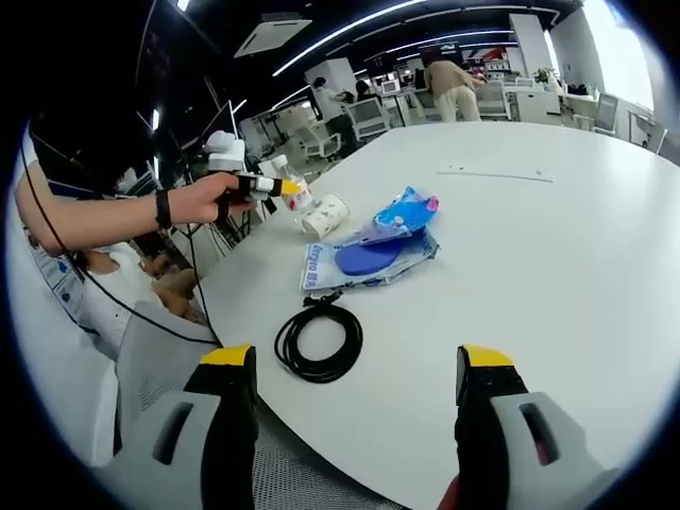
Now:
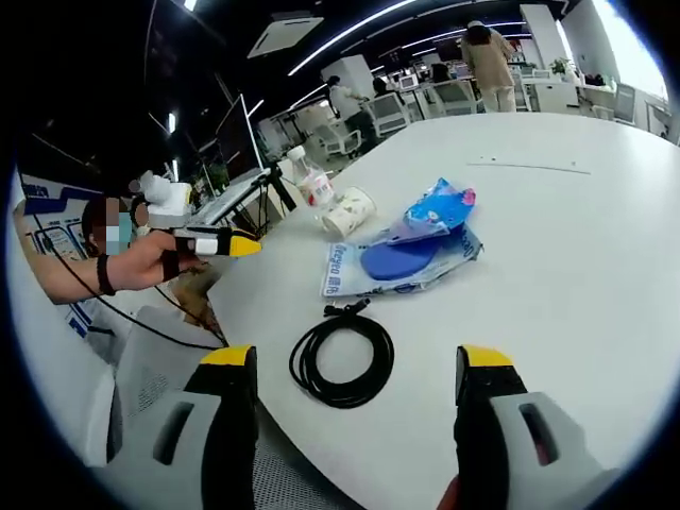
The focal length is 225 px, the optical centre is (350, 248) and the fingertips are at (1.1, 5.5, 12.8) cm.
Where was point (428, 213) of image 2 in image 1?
[394, 217]
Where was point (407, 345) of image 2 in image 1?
[375, 331]
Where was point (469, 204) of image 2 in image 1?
[432, 210]
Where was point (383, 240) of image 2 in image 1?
[355, 241]
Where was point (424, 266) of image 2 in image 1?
[389, 263]
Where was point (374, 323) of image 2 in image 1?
[346, 311]
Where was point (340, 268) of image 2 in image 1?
[317, 265]
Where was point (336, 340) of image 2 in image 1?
[313, 326]
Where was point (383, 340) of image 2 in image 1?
[354, 326]
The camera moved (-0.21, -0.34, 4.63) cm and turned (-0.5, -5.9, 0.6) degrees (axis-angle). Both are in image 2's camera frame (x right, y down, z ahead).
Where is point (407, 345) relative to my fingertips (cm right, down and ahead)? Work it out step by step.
Same point in image 1: (375, 331)
Lens distortion: too large to triangulate
Estimated depth ≈ 20.0 cm
Right of the camera ≈ 5.6 cm
Down from the camera ≈ 9.5 cm
Offset = (right, down, depth) − fingertips = (5.6, 9.5, 20.0) − (1.1, 5.5, 12.8) = (4.5, 4.0, 7.2) cm
Between the fingers? no
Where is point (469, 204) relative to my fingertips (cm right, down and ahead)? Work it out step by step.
Same point in image 1: (432, 210)
Lens distortion: too large to triangulate
Estimated depth ≈ 29.0 cm
Right of the camera ≈ 17.3 cm
Down from the camera ≈ -6.4 cm
Offset = (right, down, depth) − fingertips = (17.3, -6.4, 29.0) − (1.1, 5.5, 12.8) = (16.2, -11.9, 16.2) cm
Between the fingers? no
